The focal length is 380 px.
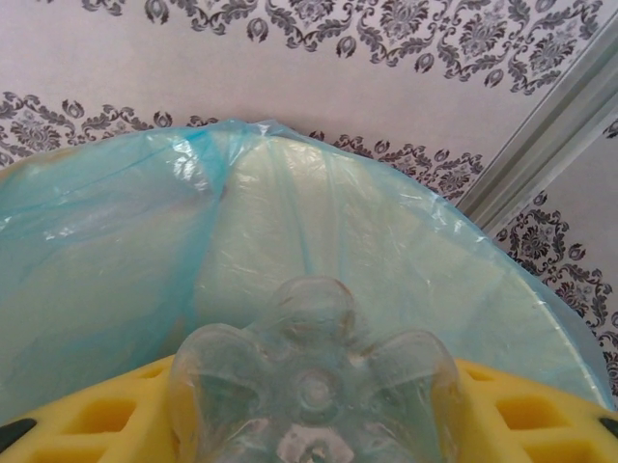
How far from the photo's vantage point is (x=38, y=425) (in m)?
0.06

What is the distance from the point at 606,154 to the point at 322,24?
23.7cm

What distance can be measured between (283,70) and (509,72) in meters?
0.17

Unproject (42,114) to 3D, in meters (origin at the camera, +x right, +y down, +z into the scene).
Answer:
(-0.189, -0.086, 0.265)

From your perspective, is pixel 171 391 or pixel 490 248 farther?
pixel 490 248

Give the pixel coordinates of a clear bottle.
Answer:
[314,337]

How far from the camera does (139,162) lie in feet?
0.54

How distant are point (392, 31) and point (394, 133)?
0.09 meters

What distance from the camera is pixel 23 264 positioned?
5.58 inches

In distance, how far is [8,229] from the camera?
0.431 ft

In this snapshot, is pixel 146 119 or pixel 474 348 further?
pixel 146 119

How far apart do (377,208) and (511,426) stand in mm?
146

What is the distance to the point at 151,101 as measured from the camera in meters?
0.27

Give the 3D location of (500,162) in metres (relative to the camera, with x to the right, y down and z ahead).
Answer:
(0.176, -0.067, 0.347)

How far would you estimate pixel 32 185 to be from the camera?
0.14 m

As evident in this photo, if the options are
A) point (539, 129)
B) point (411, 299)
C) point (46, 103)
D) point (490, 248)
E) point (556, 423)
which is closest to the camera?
point (556, 423)

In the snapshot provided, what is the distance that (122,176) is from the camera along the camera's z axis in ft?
0.52

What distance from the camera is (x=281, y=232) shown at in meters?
0.22
